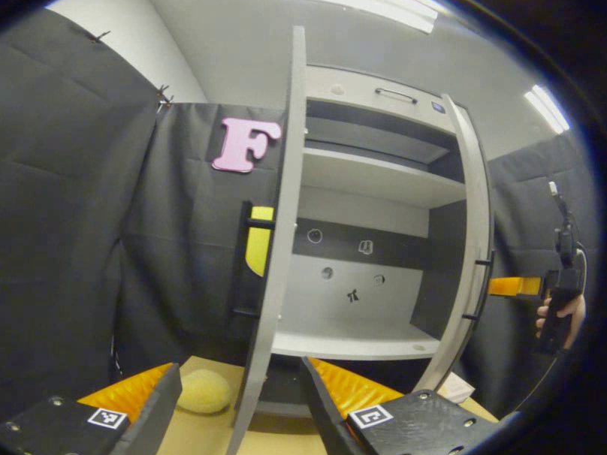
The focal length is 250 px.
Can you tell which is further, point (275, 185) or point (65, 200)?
point (275, 185)

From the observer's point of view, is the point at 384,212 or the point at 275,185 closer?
the point at 384,212

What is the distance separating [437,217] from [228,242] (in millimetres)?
807

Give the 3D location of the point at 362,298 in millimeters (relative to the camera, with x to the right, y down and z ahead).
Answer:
(206, 258, 754)

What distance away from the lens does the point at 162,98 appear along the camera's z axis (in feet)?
3.27

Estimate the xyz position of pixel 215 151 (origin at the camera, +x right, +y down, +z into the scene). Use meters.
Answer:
(-0.382, -0.408, 1.005)

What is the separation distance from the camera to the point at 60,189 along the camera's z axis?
46.3 centimetres

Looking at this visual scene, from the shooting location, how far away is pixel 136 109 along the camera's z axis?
2.605 ft

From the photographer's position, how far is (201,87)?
2167 millimetres

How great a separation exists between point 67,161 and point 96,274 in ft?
1.65

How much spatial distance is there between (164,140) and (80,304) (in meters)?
0.91

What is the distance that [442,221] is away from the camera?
0.71 metres

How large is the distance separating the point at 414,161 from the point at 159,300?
1199 mm

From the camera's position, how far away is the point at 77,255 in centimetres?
54.3

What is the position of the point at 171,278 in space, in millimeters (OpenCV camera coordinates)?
(-530, 239, 849)

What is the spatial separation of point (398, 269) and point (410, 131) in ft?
1.62

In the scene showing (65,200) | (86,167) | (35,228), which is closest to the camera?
(35,228)

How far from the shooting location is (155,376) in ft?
0.30

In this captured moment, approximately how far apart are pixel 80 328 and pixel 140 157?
0.89 meters

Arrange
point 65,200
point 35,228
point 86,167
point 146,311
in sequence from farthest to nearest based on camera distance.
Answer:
1. point 146,311
2. point 86,167
3. point 65,200
4. point 35,228

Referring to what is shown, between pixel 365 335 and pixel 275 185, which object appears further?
pixel 275 185

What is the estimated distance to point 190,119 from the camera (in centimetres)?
99.4

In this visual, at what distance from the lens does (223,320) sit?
87.7 centimetres
